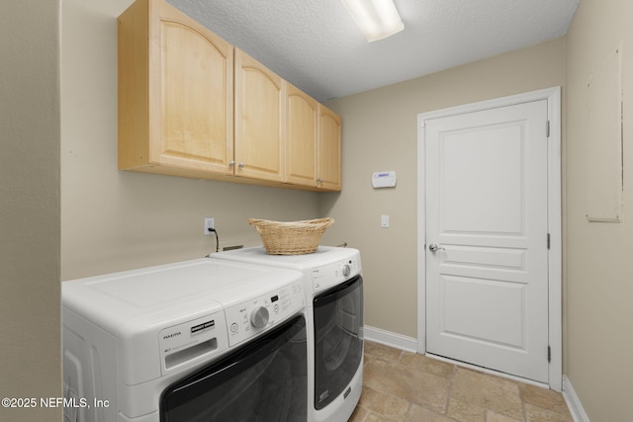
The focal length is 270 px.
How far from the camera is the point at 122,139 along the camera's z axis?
4.44ft

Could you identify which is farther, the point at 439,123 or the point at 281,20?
the point at 439,123

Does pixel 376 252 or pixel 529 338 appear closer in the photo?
pixel 529 338

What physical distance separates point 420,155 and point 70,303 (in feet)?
7.68

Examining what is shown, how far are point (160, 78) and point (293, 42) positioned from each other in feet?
3.30

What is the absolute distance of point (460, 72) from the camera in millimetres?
2174

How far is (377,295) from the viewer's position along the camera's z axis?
100.0 inches

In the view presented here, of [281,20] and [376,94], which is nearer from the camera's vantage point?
[281,20]

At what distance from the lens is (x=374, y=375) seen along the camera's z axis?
2.00m

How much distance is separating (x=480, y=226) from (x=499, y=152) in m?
0.57

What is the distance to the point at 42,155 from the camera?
1.20ft

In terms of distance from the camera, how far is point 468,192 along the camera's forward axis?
6.95ft

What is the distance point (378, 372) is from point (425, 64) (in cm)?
242

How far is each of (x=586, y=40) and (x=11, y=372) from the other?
7.95ft

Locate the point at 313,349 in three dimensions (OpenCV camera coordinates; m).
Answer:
(-0.02, 0.62, 1.20)

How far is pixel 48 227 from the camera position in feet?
1.22

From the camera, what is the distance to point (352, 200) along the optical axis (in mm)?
2682

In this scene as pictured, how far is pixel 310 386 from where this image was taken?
3.86 ft

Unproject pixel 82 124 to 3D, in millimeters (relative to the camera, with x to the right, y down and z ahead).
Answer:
(-1097, -408, 1267)

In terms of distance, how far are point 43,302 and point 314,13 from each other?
1.82 metres

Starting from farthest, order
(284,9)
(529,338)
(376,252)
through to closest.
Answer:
1. (376,252)
2. (529,338)
3. (284,9)

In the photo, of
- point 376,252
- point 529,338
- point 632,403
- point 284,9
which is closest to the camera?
point 632,403

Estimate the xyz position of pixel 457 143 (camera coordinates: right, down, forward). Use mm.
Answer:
(1134, -541, 2172)
